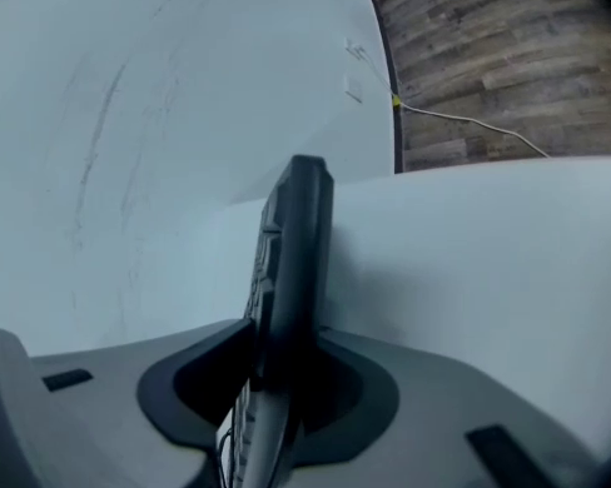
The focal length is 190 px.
The actual distance between the surface at [204, 202] and the surface at [237, 83] is close to 33 centimetres.
The actual distance between the surface at [378, 240] and the surface at [234, 138] is close to 42 centimetres.
The actual distance between the surface at [112, 142] and the surface at [178, 298] is close to 37 centimetres.
The difference in camera distance, the surface at [392, 76] minus the surface at [237, 83], is 46 centimetres.
Depth comparison of the surface at [204, 202] and the surface at [378, 240]: the farther is the surface at [204, 202].
The camera is separated from the surface at [234, 138] by 38 centimetres.
Measured from the camera, the surface at [178, 298] is 35 centimetres away.
